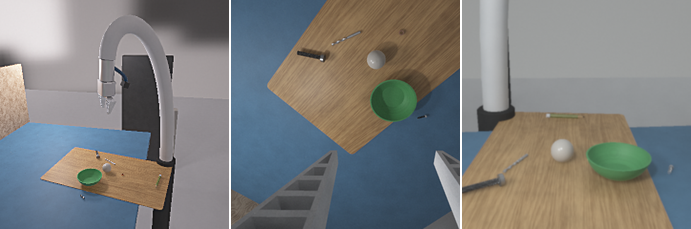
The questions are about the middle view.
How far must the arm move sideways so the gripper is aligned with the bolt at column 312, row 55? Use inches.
Left by 5.4 inches.
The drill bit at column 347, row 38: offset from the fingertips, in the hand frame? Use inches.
Left by 2.3 inches; up by 2.2 inches; forward by 11.7 inches.
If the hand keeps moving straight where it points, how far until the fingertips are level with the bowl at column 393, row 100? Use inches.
11.4 inches.
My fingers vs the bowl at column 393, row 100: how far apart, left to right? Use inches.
Right by 1.9 inches.
